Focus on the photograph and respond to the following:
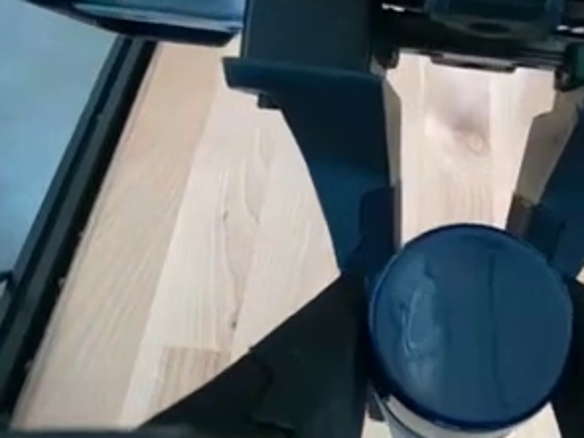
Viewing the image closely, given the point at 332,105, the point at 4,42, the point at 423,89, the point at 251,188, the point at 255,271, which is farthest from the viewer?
the point at 4,42

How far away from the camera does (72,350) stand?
35.4 centimetres

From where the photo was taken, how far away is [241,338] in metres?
0.351

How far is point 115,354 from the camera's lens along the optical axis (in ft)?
1.152

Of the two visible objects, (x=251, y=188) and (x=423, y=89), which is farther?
(x=423, y=89)

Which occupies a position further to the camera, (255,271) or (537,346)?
(255,271)

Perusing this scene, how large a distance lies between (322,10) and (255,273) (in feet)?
0.874

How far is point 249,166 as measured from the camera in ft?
1.342

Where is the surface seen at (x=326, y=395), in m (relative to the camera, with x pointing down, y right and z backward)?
(0.019, 0.004, -0.070)

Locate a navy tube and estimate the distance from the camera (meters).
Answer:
(468, 326), 0.086 meters

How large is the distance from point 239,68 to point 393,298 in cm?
5.1

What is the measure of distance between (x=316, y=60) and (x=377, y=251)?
0.129ft

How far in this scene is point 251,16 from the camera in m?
0.116

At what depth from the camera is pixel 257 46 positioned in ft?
0.375

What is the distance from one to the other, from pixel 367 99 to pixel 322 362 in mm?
55

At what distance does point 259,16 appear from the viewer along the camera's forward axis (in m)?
0.115

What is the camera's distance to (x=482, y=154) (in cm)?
40.6

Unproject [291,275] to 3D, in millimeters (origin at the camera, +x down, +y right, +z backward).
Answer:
(31, 1, -369)
